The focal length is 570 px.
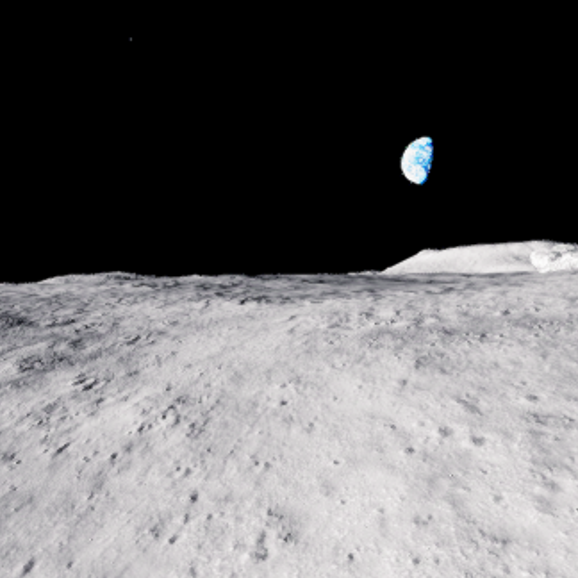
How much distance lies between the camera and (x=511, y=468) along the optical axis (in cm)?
1111

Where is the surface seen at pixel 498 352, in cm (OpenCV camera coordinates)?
(652, 187, 1774)

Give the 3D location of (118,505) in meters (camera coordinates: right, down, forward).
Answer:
(-3.47, 4.37, 13.47)

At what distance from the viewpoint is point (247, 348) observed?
25.8 m

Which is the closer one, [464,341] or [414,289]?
[464,341]

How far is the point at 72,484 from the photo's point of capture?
49.0 ft

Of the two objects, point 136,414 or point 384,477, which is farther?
point 136,414

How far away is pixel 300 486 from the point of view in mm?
12553

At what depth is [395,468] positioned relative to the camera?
40.4 ft

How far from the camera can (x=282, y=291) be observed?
60251mm

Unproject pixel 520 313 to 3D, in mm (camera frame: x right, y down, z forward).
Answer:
(9143, 885, 22271)

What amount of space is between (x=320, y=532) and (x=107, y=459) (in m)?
7.18

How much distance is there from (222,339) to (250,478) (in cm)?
1557

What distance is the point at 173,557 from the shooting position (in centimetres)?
1119

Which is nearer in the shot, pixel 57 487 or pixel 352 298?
pixel 57 487

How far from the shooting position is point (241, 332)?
98.8ft

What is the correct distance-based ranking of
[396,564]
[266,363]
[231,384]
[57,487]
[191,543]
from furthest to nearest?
[266,363]
[231,384]
[57,487]
[191,543]
[396,564]

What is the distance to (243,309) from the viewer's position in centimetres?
4135

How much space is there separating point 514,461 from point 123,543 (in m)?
7.45

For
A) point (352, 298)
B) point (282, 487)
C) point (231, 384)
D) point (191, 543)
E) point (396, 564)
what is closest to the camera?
point (396, 564)

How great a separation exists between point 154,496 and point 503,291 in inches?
837

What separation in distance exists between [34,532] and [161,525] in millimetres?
2732

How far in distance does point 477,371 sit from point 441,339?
4.42 meters
